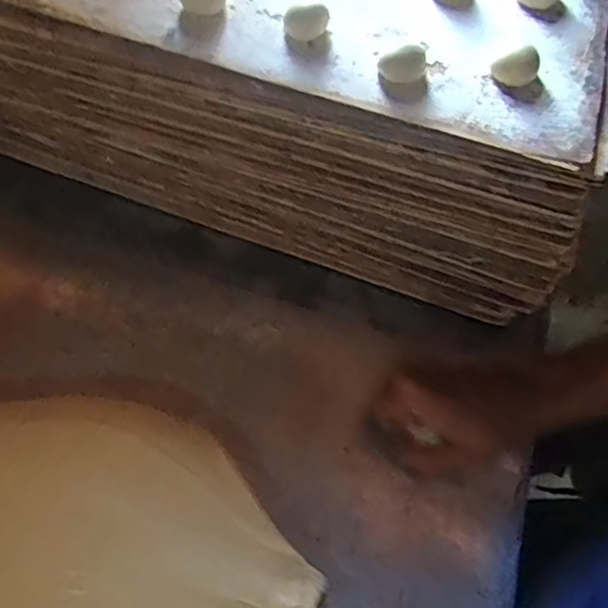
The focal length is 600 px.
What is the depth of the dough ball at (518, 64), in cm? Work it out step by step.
Edges: (490, 67), (540, 67)
Actual size ≈ 3.4 cm
Size in the image = 540 - 490 = 50 px
Depth = focal length · actual size / size in the image = 600 · 3.4 / 50 = 40.8 cm
